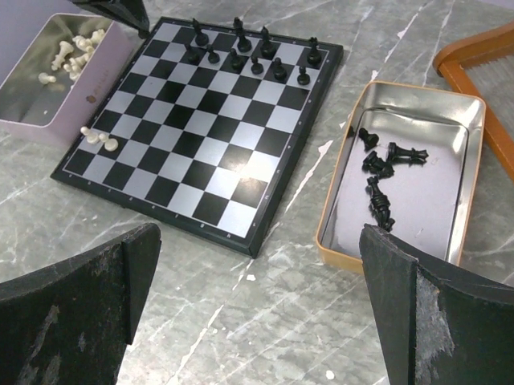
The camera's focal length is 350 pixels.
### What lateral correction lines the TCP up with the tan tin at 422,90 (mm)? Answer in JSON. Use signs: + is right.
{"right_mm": 156}

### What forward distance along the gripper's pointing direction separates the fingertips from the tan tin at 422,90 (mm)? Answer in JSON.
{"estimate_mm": 221}

